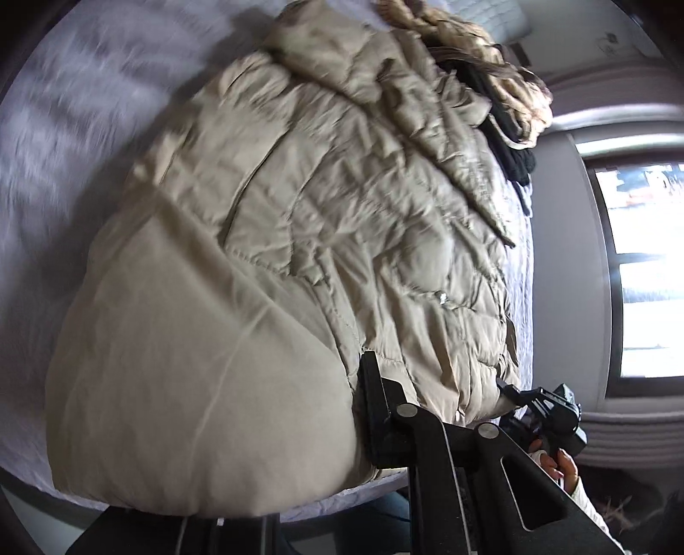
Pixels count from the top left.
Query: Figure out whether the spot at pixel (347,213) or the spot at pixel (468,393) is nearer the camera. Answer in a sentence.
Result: The spot at pixel (347,213) is nearer the lens.
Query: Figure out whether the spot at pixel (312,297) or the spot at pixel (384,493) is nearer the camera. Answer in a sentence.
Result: The spot at pixel (312,297) is nearer the lens.
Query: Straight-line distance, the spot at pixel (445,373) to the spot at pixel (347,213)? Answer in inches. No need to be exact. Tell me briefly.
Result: Around 7 inches, point to point.
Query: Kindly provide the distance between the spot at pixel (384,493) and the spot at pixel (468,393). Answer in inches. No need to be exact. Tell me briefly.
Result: Straight line: 6 inches.
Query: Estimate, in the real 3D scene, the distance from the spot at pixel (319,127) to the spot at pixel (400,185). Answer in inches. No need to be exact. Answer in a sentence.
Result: They're about 4 inches apart.
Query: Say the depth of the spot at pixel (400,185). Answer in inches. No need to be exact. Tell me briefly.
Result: Estimated at 9 inches.
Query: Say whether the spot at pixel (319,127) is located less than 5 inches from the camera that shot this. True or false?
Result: False
